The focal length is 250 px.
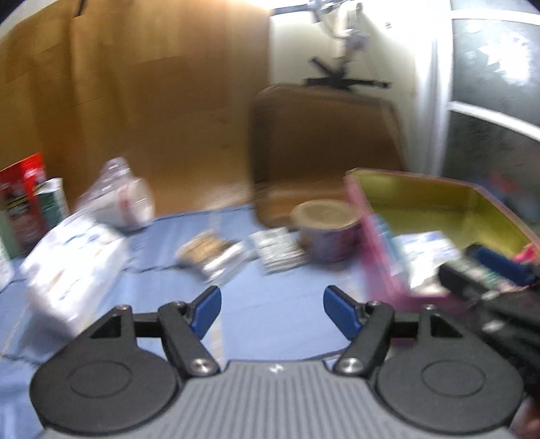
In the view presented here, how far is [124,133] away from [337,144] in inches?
17.18

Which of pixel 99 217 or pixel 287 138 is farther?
pixel 287 138

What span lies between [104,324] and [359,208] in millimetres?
303

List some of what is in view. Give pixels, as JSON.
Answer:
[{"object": "red box", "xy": [22, 192]}]

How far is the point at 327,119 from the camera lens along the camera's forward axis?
1.540 feet

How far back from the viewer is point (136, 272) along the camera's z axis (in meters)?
0.30

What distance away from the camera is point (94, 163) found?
0.41m

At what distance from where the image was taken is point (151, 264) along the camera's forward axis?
1.029 ft

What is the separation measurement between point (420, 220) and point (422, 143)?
0.31 metres

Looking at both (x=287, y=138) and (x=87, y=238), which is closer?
(x=87, y=238)

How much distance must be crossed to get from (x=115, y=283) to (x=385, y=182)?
466mm

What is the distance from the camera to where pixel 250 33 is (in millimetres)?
373

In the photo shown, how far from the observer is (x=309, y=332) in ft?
0.74

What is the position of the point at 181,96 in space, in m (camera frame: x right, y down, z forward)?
(-0.182, -0.259, 0.405)

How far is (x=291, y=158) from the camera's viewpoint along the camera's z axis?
491 millimetres

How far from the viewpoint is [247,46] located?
38.7 centimetres

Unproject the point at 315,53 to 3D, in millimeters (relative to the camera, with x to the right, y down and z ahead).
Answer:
(81, -374, 427)

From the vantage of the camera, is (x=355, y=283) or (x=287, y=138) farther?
(x=287, y=138)
